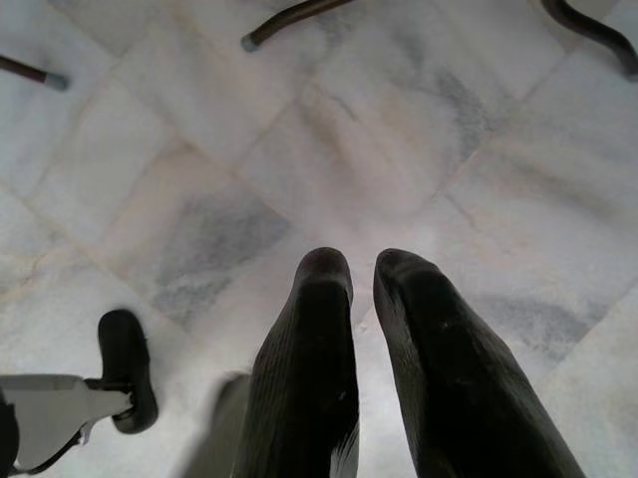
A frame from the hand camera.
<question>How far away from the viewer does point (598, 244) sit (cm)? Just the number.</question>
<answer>64.4</answer>
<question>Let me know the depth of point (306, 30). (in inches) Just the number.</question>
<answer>26.7</answer>
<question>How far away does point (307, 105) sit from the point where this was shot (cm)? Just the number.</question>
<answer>67.3</answer>
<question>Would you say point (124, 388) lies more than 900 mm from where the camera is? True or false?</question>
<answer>false</answer>
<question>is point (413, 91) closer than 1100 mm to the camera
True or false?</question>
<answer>true</answer>
